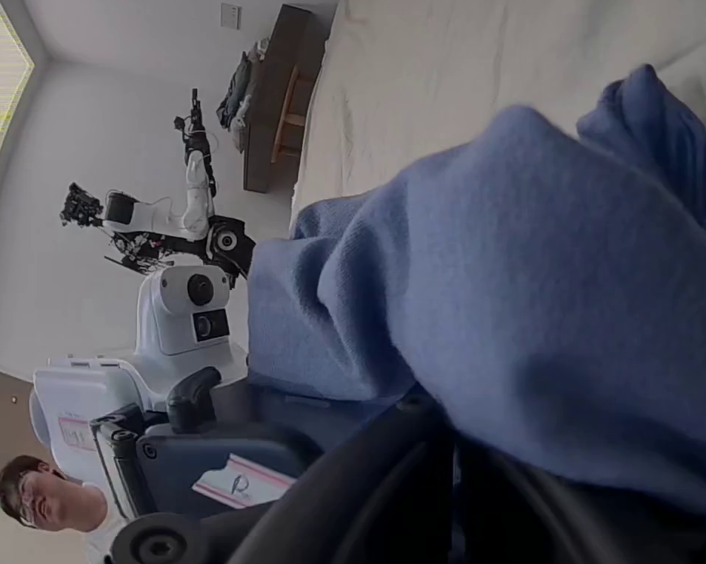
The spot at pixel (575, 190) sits 5.9 cm from the camera.
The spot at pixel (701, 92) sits 6.5 cm from the camera.
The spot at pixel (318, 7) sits 162.3 cm from the camera.
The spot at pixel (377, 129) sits 36.4 cm from the camera.
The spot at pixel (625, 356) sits 5.6 cm from the camera.
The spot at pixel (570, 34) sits 11.3 cm from the camera.
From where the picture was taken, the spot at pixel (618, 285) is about 5.5 cm away.
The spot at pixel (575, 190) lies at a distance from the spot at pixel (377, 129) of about 32.9 cm.
